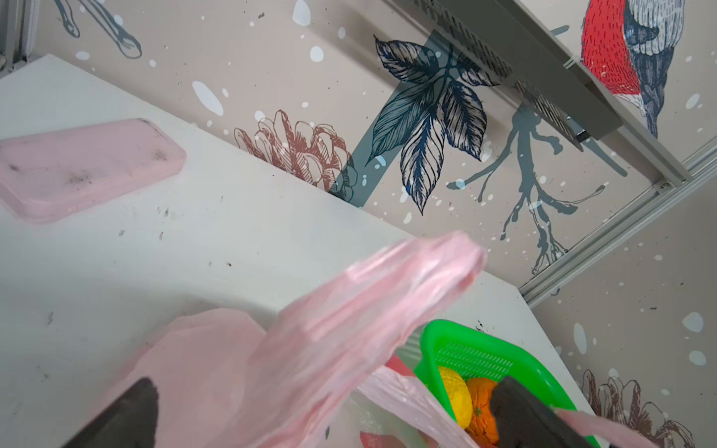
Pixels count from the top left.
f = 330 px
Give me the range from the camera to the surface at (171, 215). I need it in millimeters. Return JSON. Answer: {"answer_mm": 396}
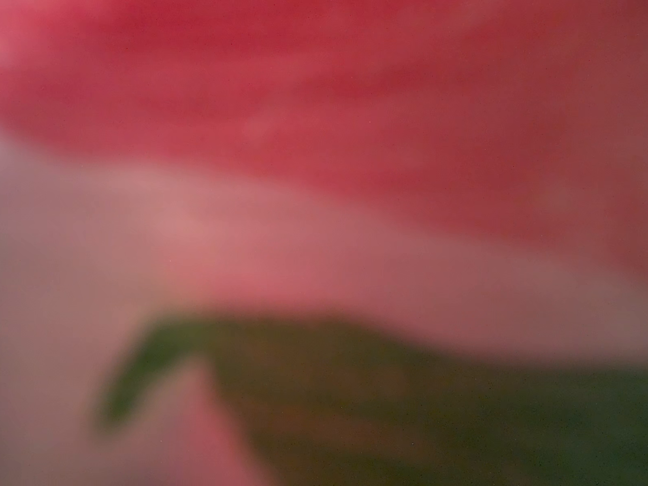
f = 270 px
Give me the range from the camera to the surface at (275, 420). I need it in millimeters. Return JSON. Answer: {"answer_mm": 122}
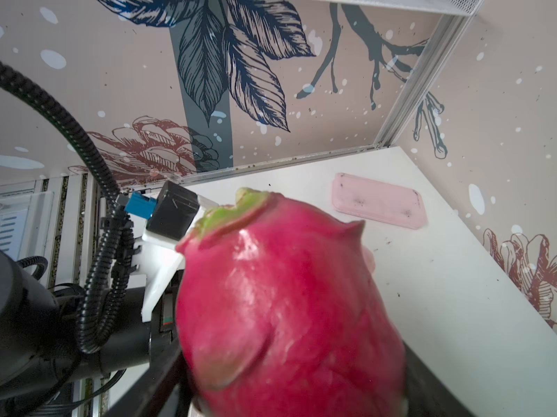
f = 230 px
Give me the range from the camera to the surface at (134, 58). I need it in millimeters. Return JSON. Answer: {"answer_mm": 357}
